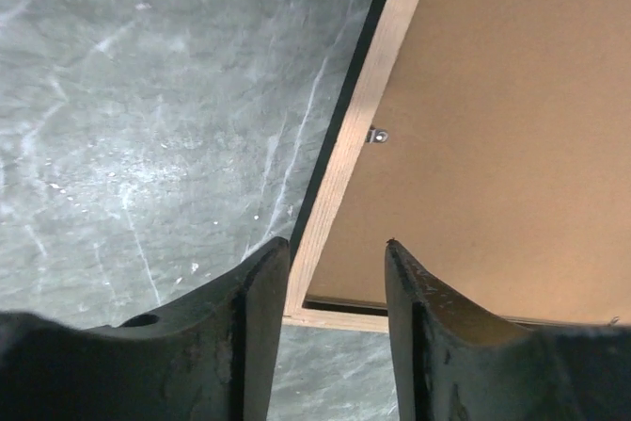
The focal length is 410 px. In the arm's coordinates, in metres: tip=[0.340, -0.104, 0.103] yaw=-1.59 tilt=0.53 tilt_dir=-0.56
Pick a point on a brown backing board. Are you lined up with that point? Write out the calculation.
Brown backing board: pixel (557, 176)
Going straight down, the gripper lands at: (295, 159)
Offset right in the picture ≈ 0.186 m
Offset up in the picture ≈ -0.029 m
Picture right, in the arm's axes = (cos(yaw), sin(yaw)) = (cos(-1.59), sin(-1.59)) = (-0.019, -1.000)
Picture up, in the arm's axes = (-sin(yaw), cos(yaw)) = (1.000, -0.019)
Move = offset right * picture right + offset up * picture up = 0.186 * (-0.019, -1.000) + (-0.029) * (1.000, -0.019) = (-0.033, -0.185) m
New position = tip + move = (0.340, -0.104) + (-0.033, -0.185) = (0.307, -0.289) m
Distance to move = sqrt((-0.033)^2 + (-0.185)^2) = 0.188 m
Lined up (within 0.02 m)? 0.188 >= 0.02, so no
